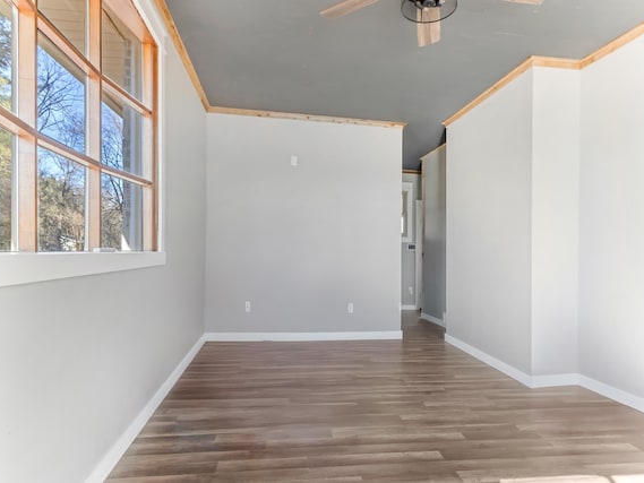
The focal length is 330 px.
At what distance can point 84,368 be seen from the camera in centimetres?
142

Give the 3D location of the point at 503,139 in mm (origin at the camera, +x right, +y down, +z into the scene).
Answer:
(1682, -944, 3028)

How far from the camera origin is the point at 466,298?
358cm

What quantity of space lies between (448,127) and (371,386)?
3.09 m

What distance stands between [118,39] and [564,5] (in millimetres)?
2775

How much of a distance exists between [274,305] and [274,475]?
2.37 m

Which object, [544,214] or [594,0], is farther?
[544,214]

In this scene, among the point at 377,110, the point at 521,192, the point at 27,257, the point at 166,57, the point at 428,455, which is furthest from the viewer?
the point at 377,110

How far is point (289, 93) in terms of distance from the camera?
11.1 feet

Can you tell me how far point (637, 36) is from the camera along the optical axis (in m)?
2.30

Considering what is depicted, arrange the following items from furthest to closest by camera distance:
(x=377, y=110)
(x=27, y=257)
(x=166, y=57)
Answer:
1. (x=377, y=110)
2. (x=166, y=57)
3. (x=27, y=257)

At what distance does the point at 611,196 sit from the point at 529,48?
1306 mm

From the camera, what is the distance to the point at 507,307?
116 inches

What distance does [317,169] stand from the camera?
402cm

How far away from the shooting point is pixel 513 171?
9.52 feet

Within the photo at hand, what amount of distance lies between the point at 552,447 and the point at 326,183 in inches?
124

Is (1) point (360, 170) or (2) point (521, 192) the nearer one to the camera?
(2) point (521, 192)

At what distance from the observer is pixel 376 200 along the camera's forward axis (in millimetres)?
4118

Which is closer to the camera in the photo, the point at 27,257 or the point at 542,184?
the point at 27,257

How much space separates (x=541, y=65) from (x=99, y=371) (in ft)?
12.1

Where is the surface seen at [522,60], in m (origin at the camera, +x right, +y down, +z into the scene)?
(1.67, -1.51, 2.72)

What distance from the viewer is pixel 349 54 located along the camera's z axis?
268 cm

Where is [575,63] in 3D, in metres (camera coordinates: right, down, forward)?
(2.12, -1.48, 2.71)
